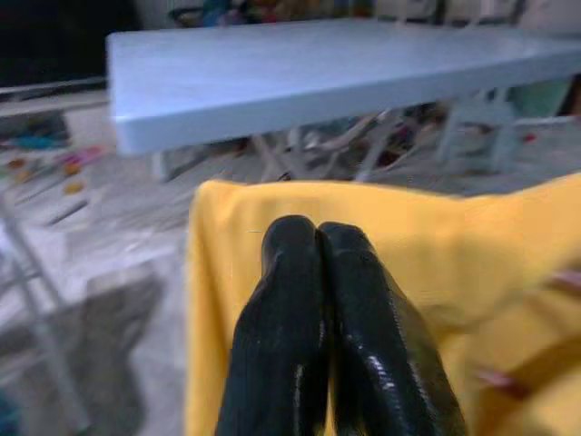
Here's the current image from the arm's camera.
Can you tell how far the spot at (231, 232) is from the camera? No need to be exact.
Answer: 13 centimetres
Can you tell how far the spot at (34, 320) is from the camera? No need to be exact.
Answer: 77 centimetres
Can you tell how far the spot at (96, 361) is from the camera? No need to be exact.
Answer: 94 centimetres
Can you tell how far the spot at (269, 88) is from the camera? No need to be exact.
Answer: 47 centimetres
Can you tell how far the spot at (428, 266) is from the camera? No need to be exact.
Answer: 10 centimetres
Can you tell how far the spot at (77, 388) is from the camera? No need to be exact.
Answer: 88 centimetres
